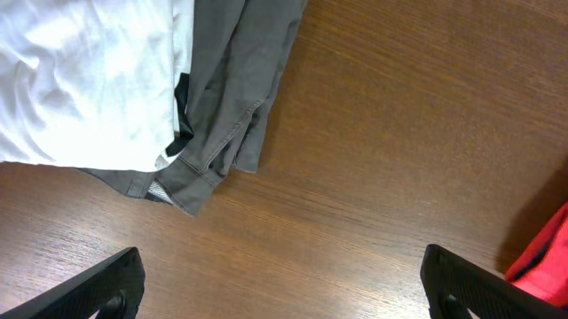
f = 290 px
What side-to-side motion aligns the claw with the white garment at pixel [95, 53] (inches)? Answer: 5.3 in left.
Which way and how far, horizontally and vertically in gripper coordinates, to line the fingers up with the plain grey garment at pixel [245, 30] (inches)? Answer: 1.3 in left / 2.5 in up.
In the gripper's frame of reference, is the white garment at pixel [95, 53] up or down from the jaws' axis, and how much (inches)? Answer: 2.0 in up.
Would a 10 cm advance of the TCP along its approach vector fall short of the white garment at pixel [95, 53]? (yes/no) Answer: Yes.
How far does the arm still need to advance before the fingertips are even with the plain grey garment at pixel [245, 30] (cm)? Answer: Approx. 19.7 cm.
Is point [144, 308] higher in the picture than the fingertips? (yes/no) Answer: No.
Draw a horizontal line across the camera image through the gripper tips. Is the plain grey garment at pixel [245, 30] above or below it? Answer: Above.
